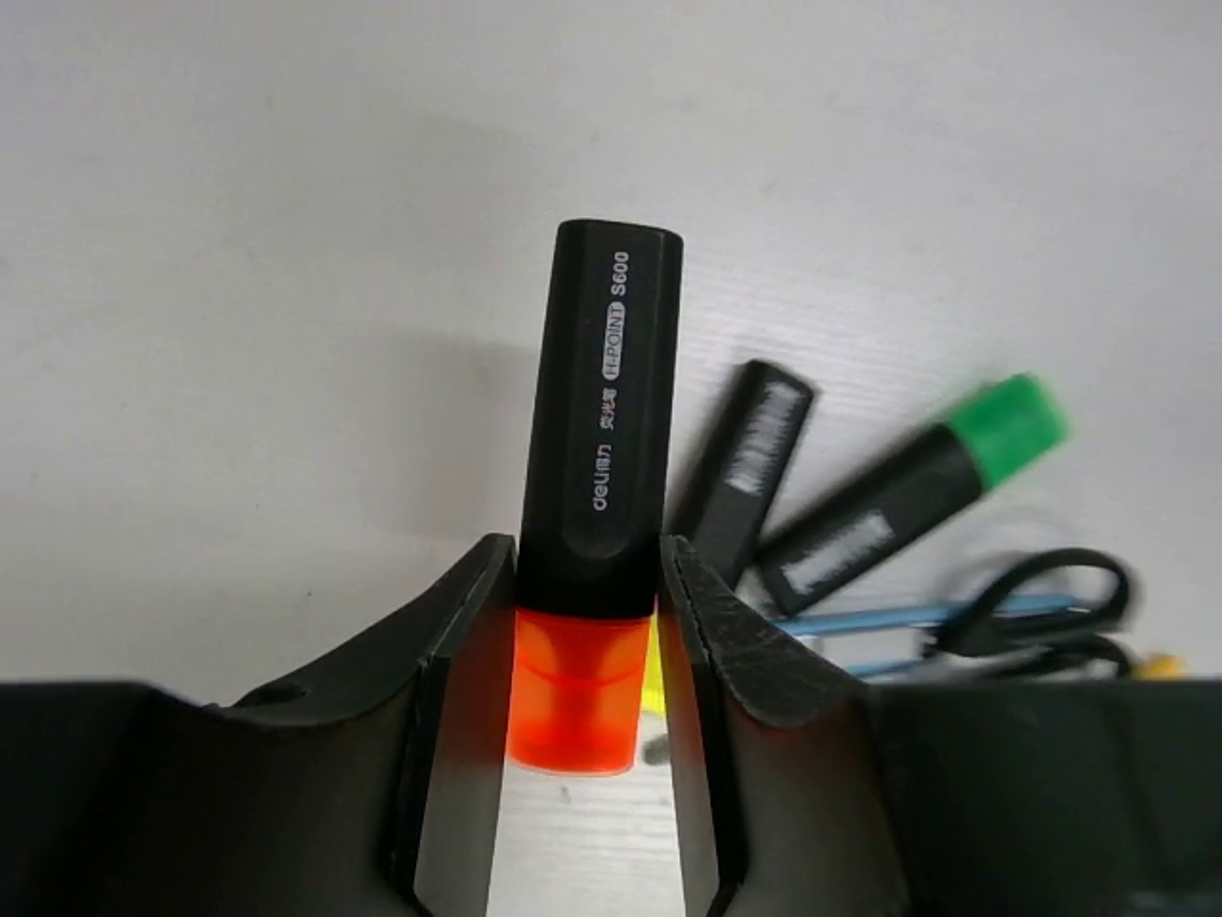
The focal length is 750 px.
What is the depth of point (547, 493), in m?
0.13
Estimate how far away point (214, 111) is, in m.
0.20
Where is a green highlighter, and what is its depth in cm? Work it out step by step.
Pixel: (1007, 425)
Endpoints: (765, 587), (1051, 396)
Size in the image = √((1051 - 765)² + (587 - 396)²) = 344 px
Actual size ≈ 10.5 cm
Depth = focal length × actual size / size in the image = 750 × 10.5 / 344 = 22.9 cm
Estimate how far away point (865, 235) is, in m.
0.23
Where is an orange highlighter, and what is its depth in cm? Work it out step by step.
Pixel: (600, 434)
Endpoints: (567, 771), (622, 224)
Size in the image = √((622 - 567)² + (771 - 224)²) = 550 px
Actual size ≈ 9.7 cm
Depth = focal length × actual size / size in the image = 750 × 9.7 / 550 = 13.2 cm
